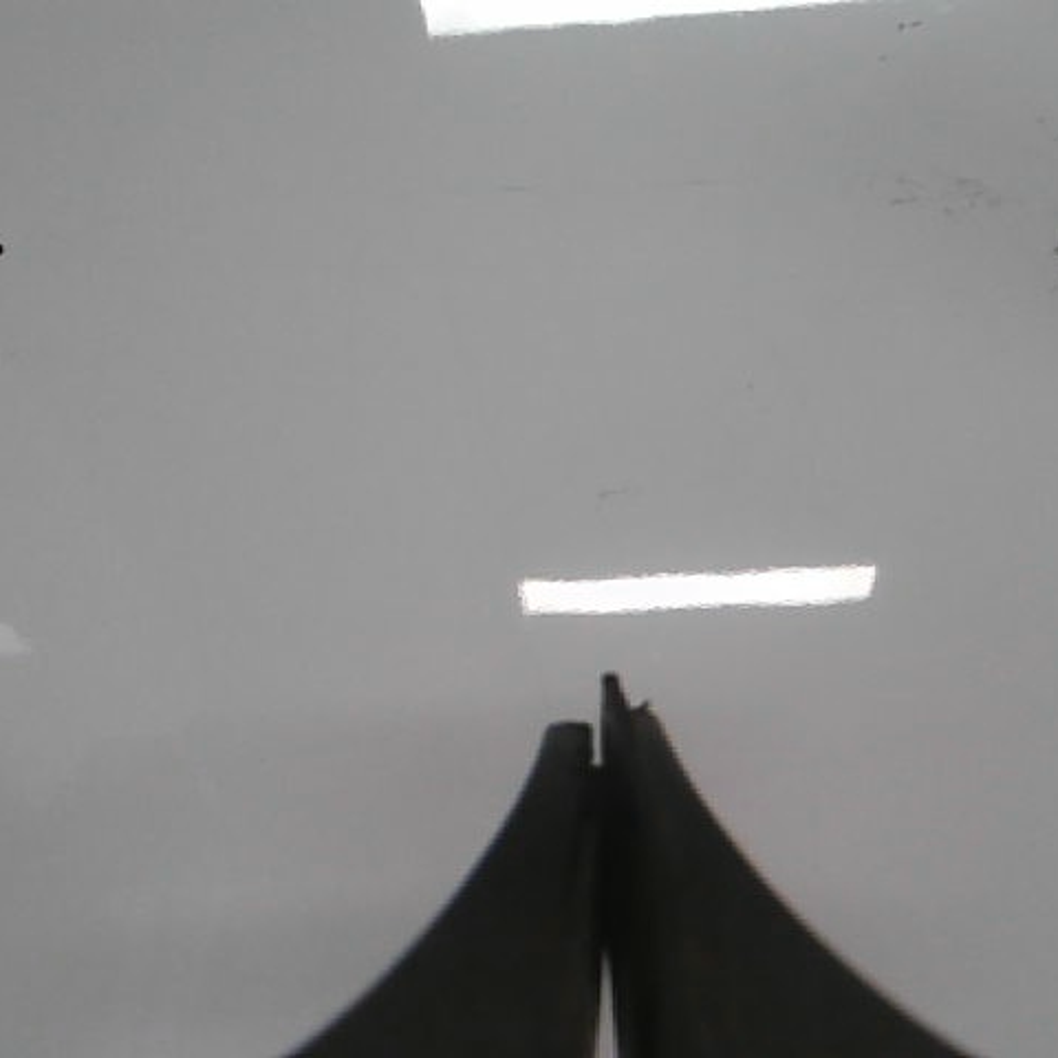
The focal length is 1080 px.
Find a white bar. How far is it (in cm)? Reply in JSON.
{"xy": [812, 585], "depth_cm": 32.6}
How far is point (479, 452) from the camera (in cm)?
33.5
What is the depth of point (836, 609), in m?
0.325
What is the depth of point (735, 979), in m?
0.068
